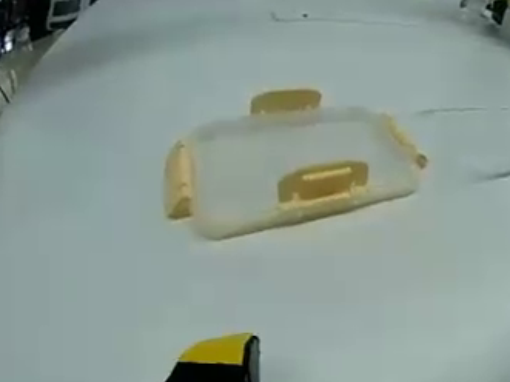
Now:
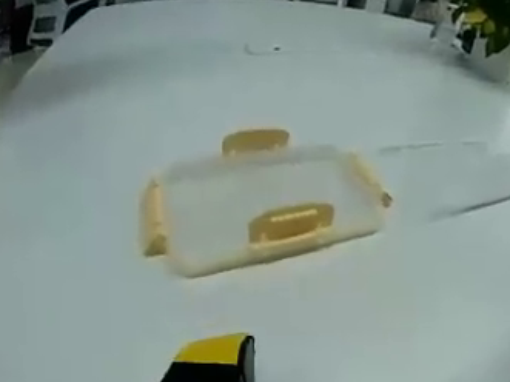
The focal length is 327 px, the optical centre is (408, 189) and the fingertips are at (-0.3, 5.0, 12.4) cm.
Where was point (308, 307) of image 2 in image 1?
[341, 270]
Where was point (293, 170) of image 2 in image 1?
[325, 129]
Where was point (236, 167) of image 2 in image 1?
[266, 127]
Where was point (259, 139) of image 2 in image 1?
[290, 100]
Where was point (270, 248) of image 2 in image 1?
[301, 209]
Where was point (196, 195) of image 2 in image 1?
[224, 154]
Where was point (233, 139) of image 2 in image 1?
[262, 99]
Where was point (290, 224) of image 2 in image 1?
[322, 182]
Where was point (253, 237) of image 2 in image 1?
[283, 197]
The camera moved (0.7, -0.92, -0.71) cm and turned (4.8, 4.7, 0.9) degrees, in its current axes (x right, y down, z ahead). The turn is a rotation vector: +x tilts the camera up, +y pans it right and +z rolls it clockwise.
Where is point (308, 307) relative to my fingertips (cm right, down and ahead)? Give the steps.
Match in image 1: (341, 270)
Lens distortion: too large to triangulate
Depth by eye: about 18.7 cm
Right of the camera: about -6.2 cm
Down from the camera: about 7.3 cm
Offset = (right, down, depth) - fingertips = (-6.2, 7.3, 18.7) - (-0.3, 5.0, 12.4) = (-5.9, 2.3, 6.3) cm
Between the fingers? no
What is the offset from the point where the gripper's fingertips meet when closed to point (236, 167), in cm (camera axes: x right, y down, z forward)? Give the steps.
Match in image 1: (266, 127)
Lens distortion: too large to triangulate
Depth by eye: about 25.6 cm
Right of the camera: about -15.0 cm
Down from the camera: about -2.0 cm
Offset = (right, down, depth) - fingertips = (-15.0, -2.0, 25.6) - (-0.3, 5.0, 12.4) = (-14.7, -7.0, 13.2) cm
Between the fingers? no
